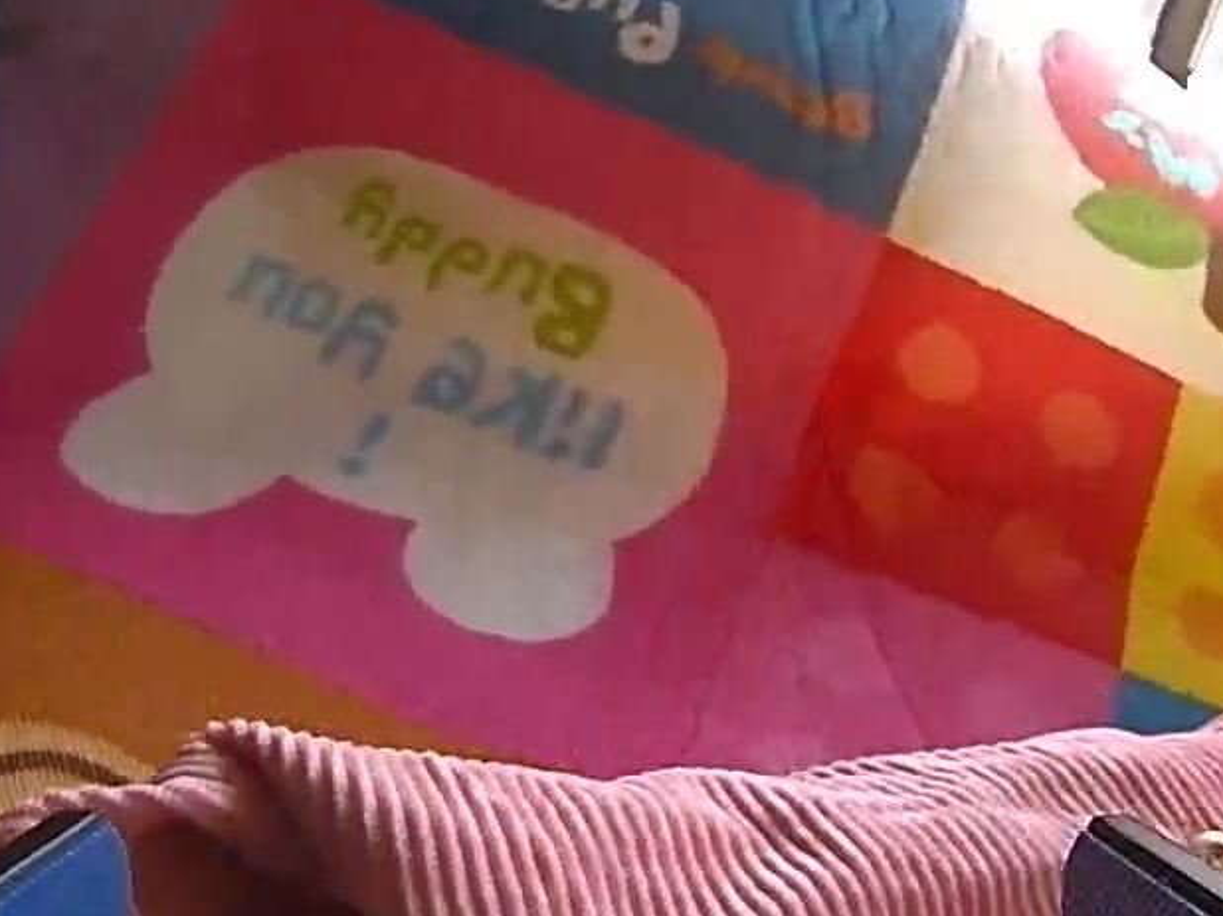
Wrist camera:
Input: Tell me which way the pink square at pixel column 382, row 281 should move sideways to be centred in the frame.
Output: Right.
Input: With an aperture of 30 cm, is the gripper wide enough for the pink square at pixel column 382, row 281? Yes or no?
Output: Yes.
